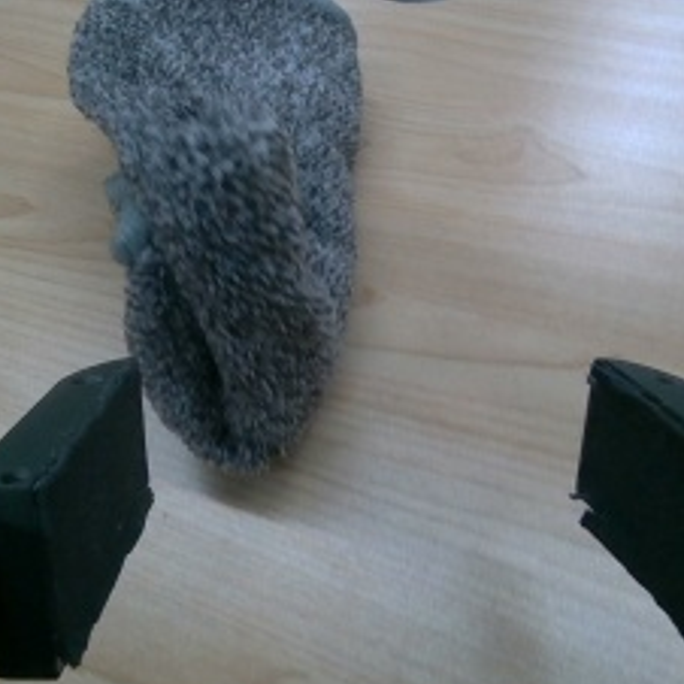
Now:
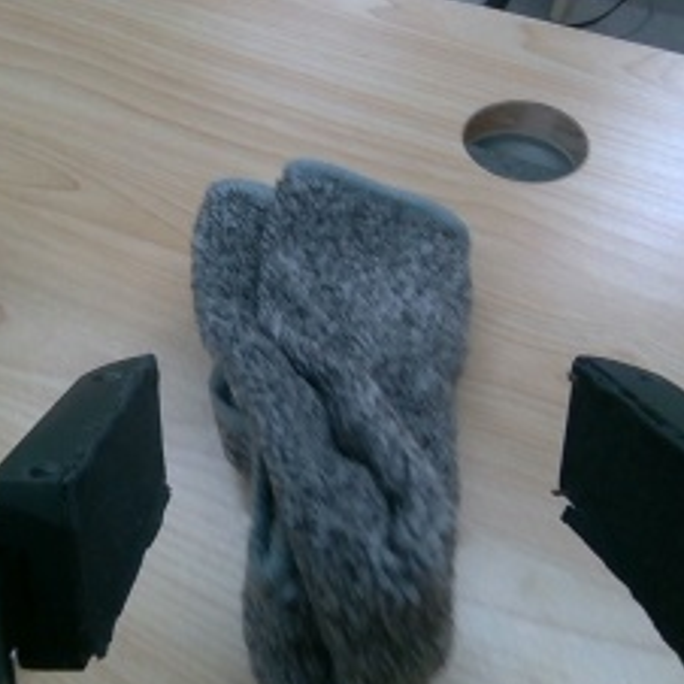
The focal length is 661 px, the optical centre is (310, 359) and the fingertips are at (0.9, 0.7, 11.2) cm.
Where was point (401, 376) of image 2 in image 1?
[280, 131]
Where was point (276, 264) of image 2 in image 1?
[152, 45]
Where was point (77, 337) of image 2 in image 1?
out of view
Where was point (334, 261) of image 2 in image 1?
[212, 43]
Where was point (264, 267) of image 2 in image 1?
[141, 50]
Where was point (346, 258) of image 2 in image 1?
[224, 41]
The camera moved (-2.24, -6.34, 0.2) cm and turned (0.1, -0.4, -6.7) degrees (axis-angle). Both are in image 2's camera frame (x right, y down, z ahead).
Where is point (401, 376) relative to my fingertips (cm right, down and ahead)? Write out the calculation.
Match in image 1: (280, 131)
Lens distortion: small
With the camera's turn undone = (280, 131) rotated by (-0.1, 0.4, 6.7) degrees = (311, 131)
Parallax in y = 131 − 376 = -245 px
Pixels from centre = 131 − 359 = -228 px
Depth = (focal length × move down − pixels from centre × move ahead) ÷ parallax = (661 × (-6.34) − (-228) × 0.2) ÷ (-245) = (-4190.74 − (-45.6)) ÷ (-245) = -4145.14 ÷ (-245) = 16.9 cm
Right of the camera = (x − centre x) × depth ÷ focal length = (401 − 310) × 16.9 ÷ 661 = 2.3 cm
Down from the camera = (y − centre y) × depth ÷ focal length = (376 − 359) × 16.9 ÷ 661 = 0.4 cm
Offset = (right, down, depth) − fingertips = (2.3, 0.4, 16.9) − (0.9, 0.7, 11.2) = (1.4, -0.3, 5.7) cm
If I closed now, would that point be between the fingertips? no
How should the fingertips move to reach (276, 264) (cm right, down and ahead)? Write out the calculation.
Match in image 1: (152, 45)
Lens distortion: small
With the camera's turn undone = (152, 45) rotated by (-0.1, 0.4, 6.7) degrees = (195, 31)
Parallax in y = 31 − 264 = -233 px
Pixels from centre = 31 − 359 = -328 px
Depth = (focal length × move down − pixels from centre × move ahead) ÷ parallax = (661 × (-6.34) − (-328) × 0.2) ÷ (-233) = (-4190.74 − (-65.6)) ÷ (-233) = -4125.14 ÷ (-233) = 17.7 cm
Right of the camera = (x − centre x) × depth ÷ focal length = (276 − 310) × 17.7 ÷ 661 = -0.9 cm
Down from the camera = (y − centre y) × depth ÷ focal length = (264 − 359) × 17.7 ÷ 661 = -2.5 cm
Offset = (right, down, depth) − fingertips = (-0.9, -2.5, 17.7) − (0.9, 0.7, 11.2) = (-1.8, -3.2, 6.5) cm
If I closed now, would that point be between the fingertips? no
